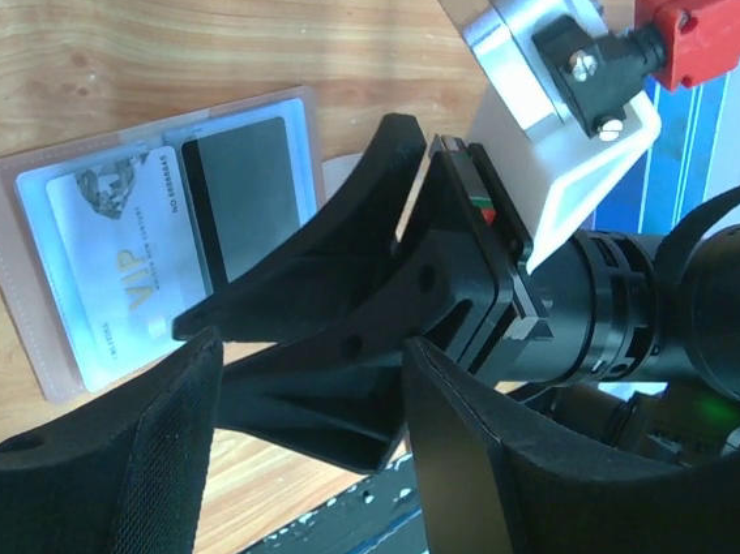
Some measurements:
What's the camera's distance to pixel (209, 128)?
9.5 inches

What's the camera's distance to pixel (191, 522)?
4.3 inches

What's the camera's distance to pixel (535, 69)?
5.2 inches

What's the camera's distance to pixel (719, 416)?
8.6 inches

